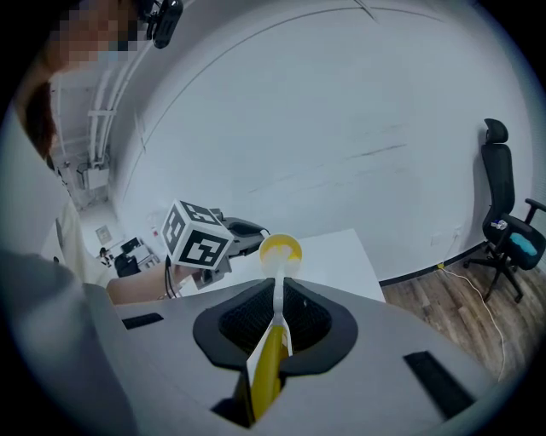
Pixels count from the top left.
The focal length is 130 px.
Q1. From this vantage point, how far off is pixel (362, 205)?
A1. about 27.4 in

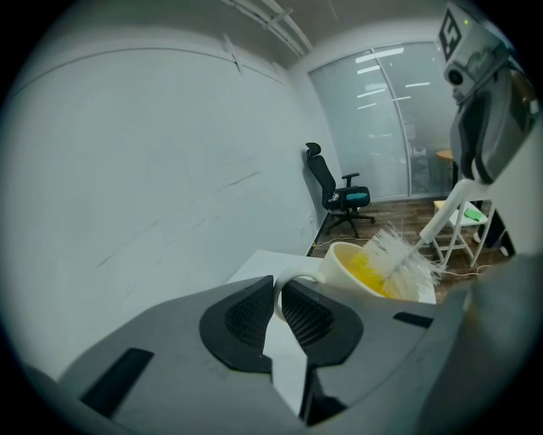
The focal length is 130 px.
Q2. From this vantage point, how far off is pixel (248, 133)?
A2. about 32.5 in

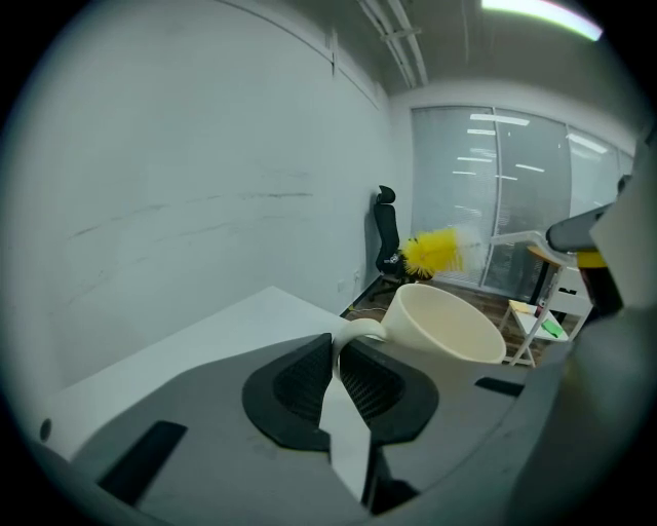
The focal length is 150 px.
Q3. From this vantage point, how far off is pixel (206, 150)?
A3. about 15.1 in

